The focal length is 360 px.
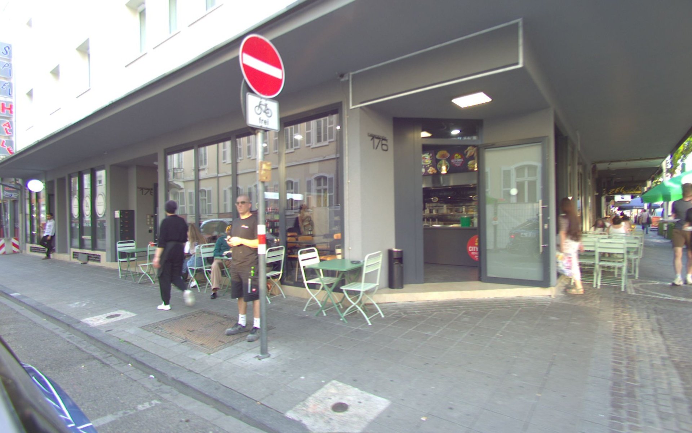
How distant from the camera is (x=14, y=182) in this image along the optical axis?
61.3ft

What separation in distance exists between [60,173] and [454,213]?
14.6 m

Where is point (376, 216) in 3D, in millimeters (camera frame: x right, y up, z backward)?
(563, -23, -5583)

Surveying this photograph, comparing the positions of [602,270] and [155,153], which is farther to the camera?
[155,153]

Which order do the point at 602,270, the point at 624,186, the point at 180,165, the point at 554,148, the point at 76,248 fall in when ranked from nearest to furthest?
1. the point at 554,148
2. the point at 602,270
3. the point at 180,165
4. the point at 76,248
5. the point at 624,186

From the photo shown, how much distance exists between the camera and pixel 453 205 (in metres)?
11.1

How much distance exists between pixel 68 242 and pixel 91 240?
2344mm

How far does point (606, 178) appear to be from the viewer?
67.2ft

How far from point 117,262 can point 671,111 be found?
1482 centimetres

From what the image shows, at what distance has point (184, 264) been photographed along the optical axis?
567cm

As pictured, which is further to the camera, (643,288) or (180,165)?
(180,165)

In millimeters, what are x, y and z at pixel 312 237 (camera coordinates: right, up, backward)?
(-612, -462, -7766)

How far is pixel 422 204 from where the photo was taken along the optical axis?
6149 millimetres

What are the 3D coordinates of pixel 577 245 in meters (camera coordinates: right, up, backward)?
(3.96, -0.48, -6.01)

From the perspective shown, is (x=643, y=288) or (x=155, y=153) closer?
(x=643, y=288)

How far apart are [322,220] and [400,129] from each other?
27.4 feet

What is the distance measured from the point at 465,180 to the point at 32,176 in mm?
18576

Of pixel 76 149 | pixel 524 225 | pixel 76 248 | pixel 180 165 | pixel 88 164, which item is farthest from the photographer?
pixel 76 248

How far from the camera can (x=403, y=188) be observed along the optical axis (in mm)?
6086

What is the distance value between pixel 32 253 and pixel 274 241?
18.6 meters

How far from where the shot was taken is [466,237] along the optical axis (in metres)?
8.35

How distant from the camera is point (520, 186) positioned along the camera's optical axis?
19.3 ft

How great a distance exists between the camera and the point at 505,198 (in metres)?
6.11
